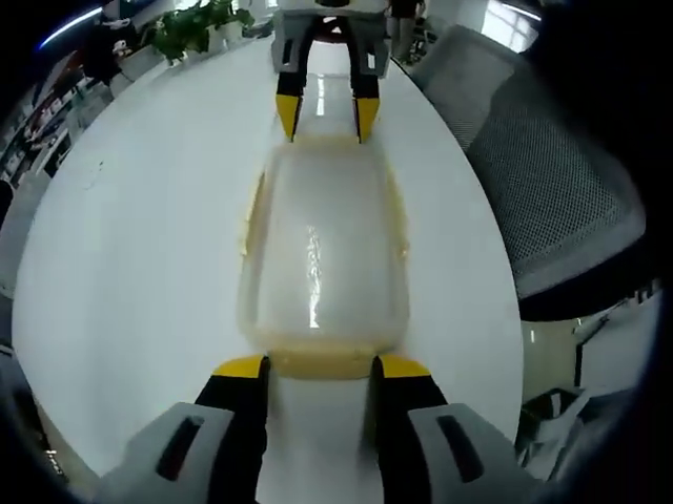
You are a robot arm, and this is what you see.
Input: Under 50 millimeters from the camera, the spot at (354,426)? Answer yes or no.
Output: no
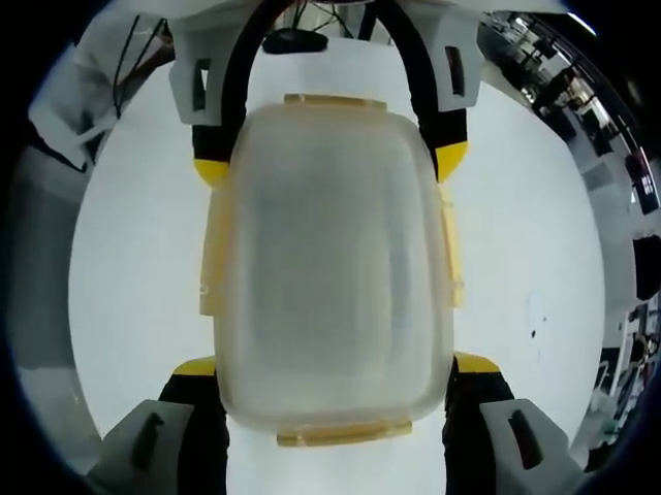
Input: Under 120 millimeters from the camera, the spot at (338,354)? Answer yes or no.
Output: yes
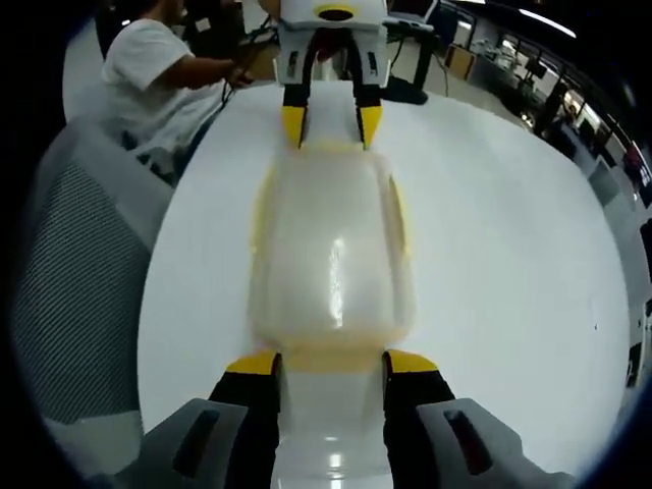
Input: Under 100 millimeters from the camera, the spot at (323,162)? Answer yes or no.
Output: no
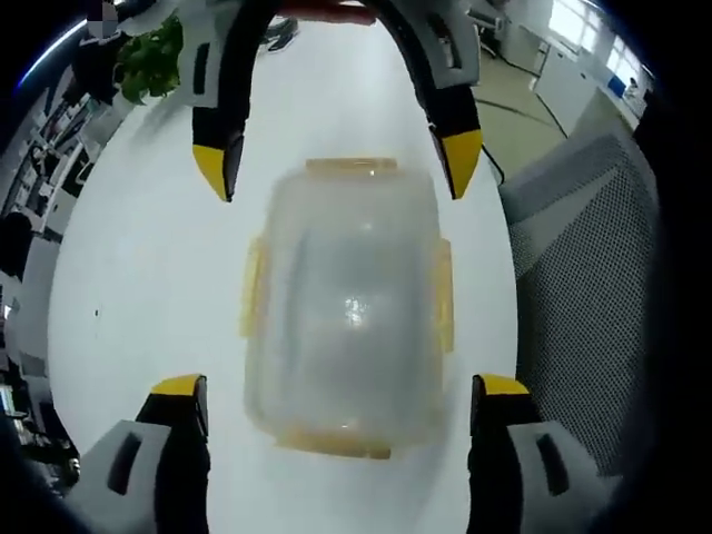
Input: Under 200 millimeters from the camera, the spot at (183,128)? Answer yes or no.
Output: no
